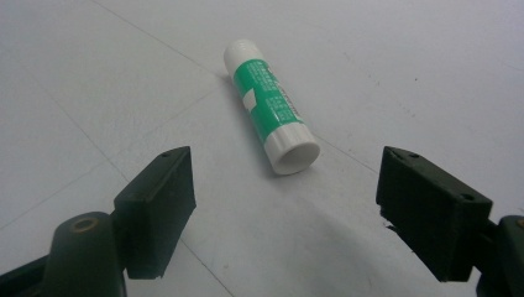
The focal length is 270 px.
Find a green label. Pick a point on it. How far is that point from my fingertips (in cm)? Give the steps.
Where the fingertips would meet: pixel (282, 164), depth ≈ 11.2 cm
Green label: pixel (268, 104), depth ≈ 14.3 cm
Forward = object depth − fingertip depth = 14.3 − 11.2 = 3.1 cm
Right of the fingertips ≈ -0.5 cm
Down from the fingertips ≈ -3.0 cm
Total distance = √(forward² + right² + down²) = √(3.1² + (-0.5)² + (-3.0)²) = 4.3 cm
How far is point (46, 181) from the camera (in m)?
0.144
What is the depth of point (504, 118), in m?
0.174
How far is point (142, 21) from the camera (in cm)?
24.7
